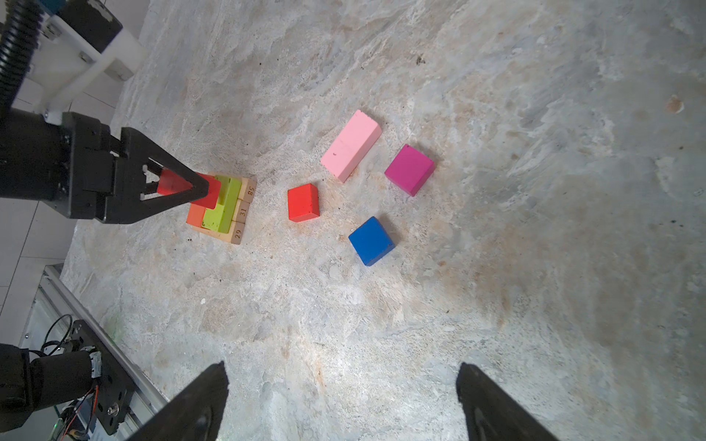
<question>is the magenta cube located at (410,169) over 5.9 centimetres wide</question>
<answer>no</answer>
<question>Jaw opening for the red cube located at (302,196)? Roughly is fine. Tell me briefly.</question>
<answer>Something like 3 centimetres.</answer>
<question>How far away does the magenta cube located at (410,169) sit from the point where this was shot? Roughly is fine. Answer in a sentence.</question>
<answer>It's roughly 21 centimetres from the lens.</answer>
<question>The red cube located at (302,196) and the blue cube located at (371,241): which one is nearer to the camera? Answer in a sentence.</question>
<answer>The blue cube sits closer.</answer>
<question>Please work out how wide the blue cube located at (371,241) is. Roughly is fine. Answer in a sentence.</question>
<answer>I'd estimate 3 centimetres.</answer>
